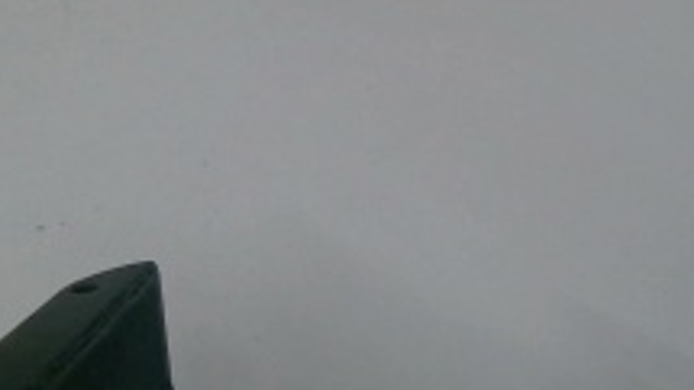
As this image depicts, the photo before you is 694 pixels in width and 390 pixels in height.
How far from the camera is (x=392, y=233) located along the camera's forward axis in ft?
0.502

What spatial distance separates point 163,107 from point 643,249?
11.9 centimetres

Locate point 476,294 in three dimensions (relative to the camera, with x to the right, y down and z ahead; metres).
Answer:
(0.027, 0.021, 0.143)

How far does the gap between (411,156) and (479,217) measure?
24 millimetres

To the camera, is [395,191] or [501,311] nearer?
[501,311]

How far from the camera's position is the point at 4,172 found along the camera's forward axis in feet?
0.520

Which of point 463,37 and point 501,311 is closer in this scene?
point 501,311

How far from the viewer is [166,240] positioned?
14.9 cm

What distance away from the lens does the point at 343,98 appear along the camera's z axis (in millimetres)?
182

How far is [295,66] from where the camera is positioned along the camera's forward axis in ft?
0.624

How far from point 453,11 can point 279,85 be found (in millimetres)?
63

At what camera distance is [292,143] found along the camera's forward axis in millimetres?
170

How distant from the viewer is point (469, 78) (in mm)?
191

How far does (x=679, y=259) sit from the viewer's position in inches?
6.05

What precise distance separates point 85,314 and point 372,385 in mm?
64

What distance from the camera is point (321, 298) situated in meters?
0.141

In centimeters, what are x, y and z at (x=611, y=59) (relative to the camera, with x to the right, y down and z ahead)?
(7.7, -3.9, 20.2)

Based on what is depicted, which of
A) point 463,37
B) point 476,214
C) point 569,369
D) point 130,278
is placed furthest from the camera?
point 463,37

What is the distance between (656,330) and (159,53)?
139 millimetres

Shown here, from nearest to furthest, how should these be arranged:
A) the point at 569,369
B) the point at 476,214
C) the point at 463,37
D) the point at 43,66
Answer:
the point at 569,369, the point at 476,214, the point at 43,66, the point at 463,37

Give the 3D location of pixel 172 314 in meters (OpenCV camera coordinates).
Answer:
(-0.033, 0.023, 0.137)

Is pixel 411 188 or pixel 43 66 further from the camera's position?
pixel 43 66
